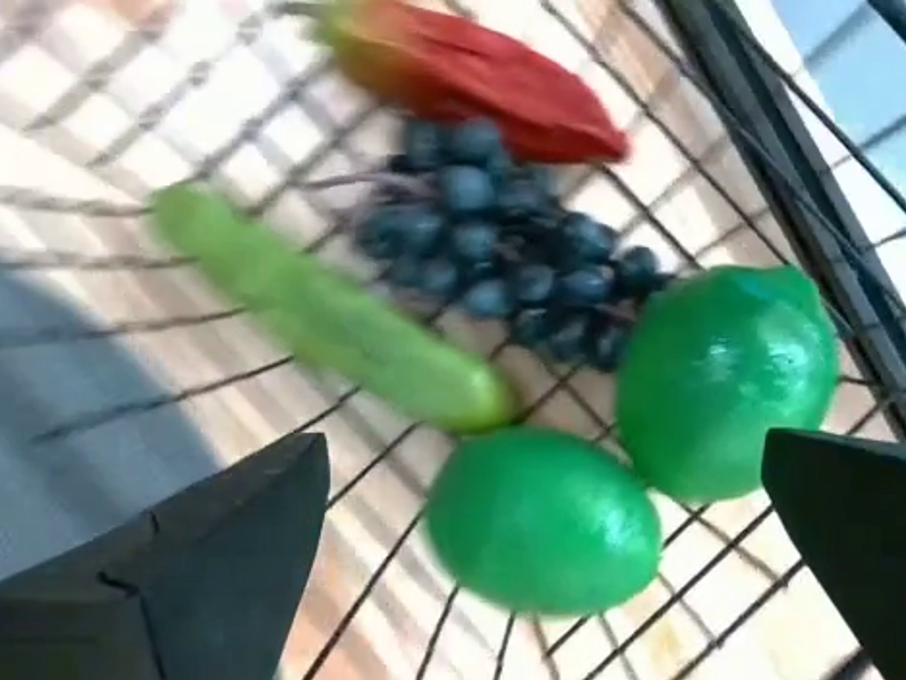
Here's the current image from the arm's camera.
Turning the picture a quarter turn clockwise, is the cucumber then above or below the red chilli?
above
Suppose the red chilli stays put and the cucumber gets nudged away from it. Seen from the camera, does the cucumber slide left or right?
left
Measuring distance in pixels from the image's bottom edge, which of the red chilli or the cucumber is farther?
the red chilli
